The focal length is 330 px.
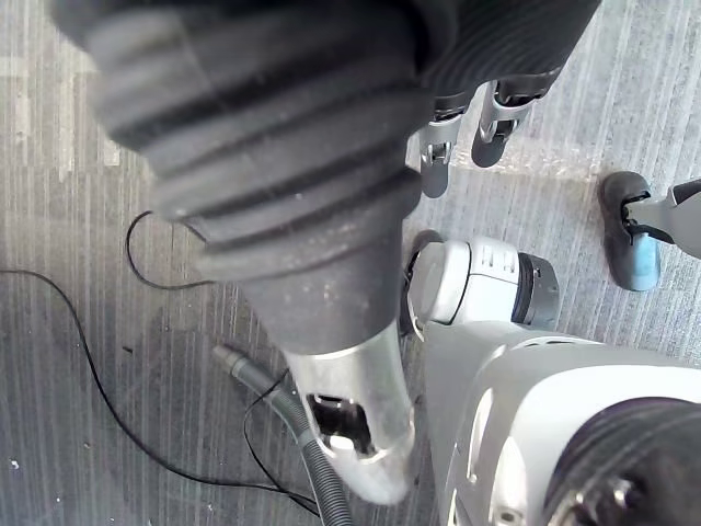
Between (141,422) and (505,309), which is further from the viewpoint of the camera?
(141,422)

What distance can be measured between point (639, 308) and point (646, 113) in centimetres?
31.7

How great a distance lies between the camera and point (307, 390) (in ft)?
0.24

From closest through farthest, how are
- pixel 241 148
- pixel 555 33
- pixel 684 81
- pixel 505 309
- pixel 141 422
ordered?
pixel 241 148 < pixel 555 33 < pixel 505 309 < pixel 684 81 < pixel 141 422

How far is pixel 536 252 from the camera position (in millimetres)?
564

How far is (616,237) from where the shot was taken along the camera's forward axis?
1.741 ft

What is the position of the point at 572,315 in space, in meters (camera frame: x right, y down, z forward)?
(0.400, 0.067, 0.579)

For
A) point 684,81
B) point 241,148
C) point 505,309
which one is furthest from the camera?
point 684,81

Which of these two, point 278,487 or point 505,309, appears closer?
point 505,309

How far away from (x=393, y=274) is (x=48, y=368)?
93.2 centimetres

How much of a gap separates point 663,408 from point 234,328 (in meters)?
0.63

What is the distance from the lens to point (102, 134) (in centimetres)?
63.2

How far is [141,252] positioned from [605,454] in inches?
28.84

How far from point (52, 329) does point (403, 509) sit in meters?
0.83

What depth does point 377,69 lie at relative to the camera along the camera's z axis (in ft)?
0.17

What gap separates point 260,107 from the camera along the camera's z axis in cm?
4.8

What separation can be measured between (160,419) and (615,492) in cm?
78.8

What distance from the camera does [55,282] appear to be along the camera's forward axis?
0.68m

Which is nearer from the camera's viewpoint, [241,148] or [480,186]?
[241,148]

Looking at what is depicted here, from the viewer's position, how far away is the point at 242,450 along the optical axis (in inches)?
26.29

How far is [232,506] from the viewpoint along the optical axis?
0.69 m

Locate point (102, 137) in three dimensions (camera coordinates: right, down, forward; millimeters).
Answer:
(-463, -268, 632)

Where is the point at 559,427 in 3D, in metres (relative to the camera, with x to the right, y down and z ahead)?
(0.070, 0.049, 0.107)
